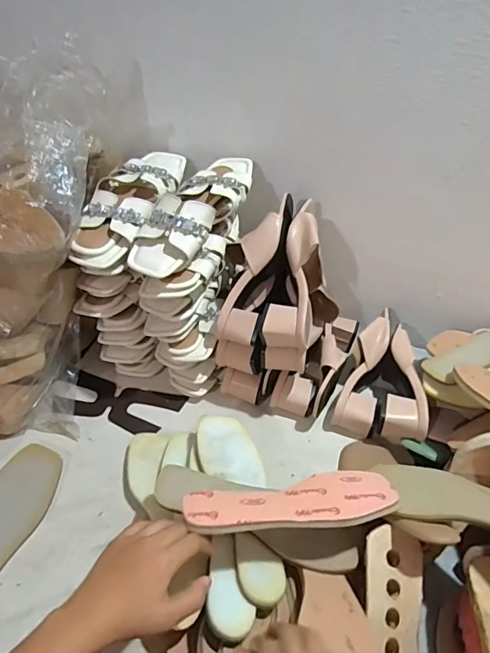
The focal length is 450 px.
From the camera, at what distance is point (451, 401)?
63.2cm

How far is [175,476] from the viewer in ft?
1.798

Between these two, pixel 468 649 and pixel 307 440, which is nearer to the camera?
pixel 468 649

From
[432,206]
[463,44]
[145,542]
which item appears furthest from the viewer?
[432,206]

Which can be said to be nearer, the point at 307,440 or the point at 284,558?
the point at 284,558

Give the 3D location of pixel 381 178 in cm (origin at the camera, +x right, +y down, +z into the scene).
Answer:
(20.6, -22.3, 67.6)

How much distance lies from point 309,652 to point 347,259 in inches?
22.86

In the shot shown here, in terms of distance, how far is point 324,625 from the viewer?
1.444ft

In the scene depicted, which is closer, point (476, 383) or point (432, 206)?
point (476, 383)

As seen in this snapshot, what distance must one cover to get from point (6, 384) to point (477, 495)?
591 millimetres

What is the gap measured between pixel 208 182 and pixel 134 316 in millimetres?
229

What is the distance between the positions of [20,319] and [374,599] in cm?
53.1

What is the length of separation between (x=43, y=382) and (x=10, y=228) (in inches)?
9.06

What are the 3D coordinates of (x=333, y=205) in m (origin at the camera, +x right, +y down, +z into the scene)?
(0.142, -0.194, 0.719)

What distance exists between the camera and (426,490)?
531 mm

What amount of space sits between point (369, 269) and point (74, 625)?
649 mm

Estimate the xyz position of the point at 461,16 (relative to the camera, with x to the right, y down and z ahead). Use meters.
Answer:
(0.252, -0.362, 0.523)

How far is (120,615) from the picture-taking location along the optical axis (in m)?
0.353

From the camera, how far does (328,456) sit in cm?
66.1

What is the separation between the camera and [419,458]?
635 millimetres

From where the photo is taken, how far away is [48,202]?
0.528 metres

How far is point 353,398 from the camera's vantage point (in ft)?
2.227

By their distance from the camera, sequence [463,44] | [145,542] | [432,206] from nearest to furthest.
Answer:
[145,542] → [463,44] → [432,206]
